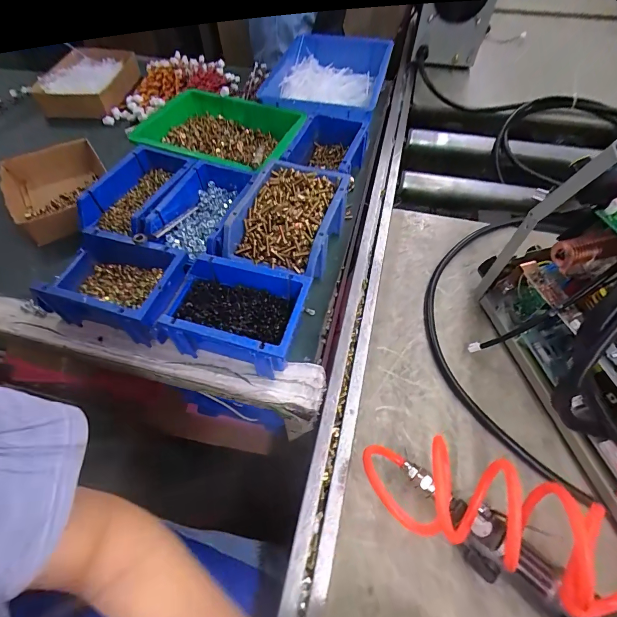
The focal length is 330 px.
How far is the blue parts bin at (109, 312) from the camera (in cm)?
40.4
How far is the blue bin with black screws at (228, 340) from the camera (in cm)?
37.8
